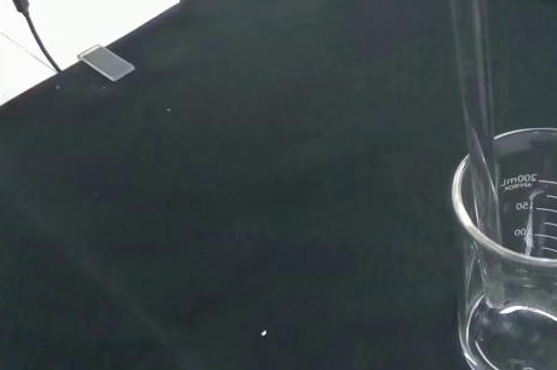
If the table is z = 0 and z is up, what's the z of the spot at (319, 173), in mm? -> 0 millimetres
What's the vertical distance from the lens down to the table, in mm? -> 301 millimetres
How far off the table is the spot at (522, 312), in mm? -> 18 millimetres
